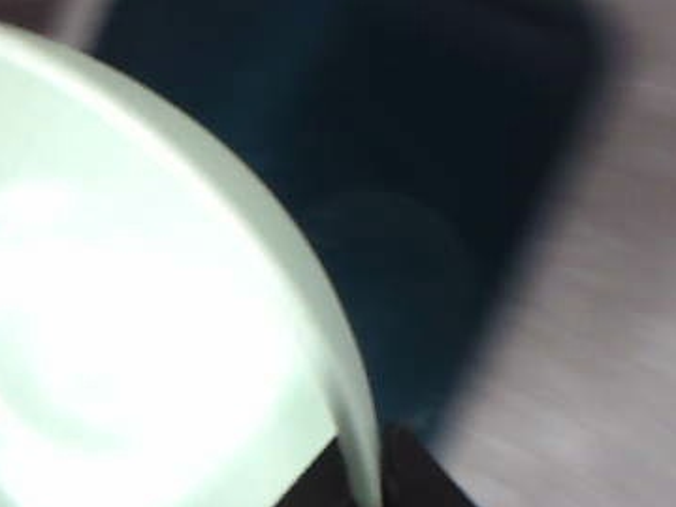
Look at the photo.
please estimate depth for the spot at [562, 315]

Somewhere near 10.4 inches.

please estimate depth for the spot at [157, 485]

Somewhere near 6.5 inches.

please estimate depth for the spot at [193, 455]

Somewhere near 6.4 inches.

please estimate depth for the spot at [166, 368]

Somewhere near 6.3 inches.

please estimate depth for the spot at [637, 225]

Somewhere near 10.2 inches.

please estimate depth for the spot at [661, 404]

Somewhere near 10.1 inches.

